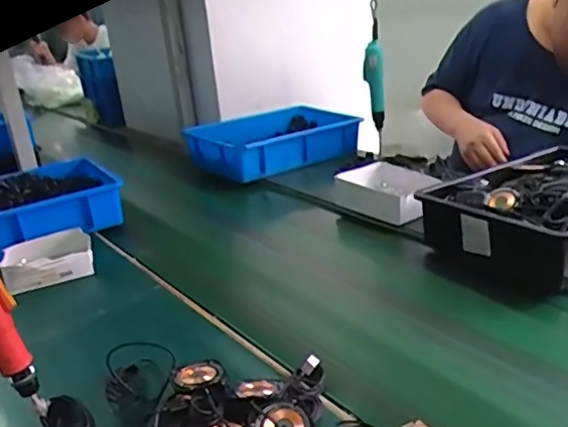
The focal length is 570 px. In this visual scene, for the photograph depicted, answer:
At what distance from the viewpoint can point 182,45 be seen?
1607 mm

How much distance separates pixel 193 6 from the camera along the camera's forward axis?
62.07 inches

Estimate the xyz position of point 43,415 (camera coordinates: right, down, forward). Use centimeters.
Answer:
(-26.6, 22.3, 63.4)

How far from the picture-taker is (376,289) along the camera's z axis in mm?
1195

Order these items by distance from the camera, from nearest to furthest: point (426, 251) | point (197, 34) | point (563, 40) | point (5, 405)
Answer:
1. point (5, 405)
2. point (426, 251)
3. point (563, 40)
4. point (197, 34)

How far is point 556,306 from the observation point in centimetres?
79.4

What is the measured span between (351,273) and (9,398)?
718mm

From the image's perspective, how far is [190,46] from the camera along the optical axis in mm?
1656

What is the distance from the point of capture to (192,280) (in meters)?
1.369

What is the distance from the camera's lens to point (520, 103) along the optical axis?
1.355m

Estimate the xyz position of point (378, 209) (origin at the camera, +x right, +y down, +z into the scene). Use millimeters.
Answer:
(176, -7, 1071)

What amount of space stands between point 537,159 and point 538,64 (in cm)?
35.2

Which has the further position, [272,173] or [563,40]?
[272,173]

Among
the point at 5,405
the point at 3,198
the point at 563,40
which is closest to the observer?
the point at 5,405

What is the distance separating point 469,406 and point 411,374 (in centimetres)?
7.0

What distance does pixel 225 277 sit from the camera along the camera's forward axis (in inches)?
53.11

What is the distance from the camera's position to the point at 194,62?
5.437 ft

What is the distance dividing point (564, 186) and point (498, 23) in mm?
680

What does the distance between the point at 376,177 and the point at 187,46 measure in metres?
0.754

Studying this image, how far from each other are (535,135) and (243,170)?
68.5cm

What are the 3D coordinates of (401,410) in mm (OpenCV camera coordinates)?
(131, 219, 638)

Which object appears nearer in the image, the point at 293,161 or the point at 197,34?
the point at 293,161

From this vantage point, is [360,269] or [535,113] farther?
[535,113]
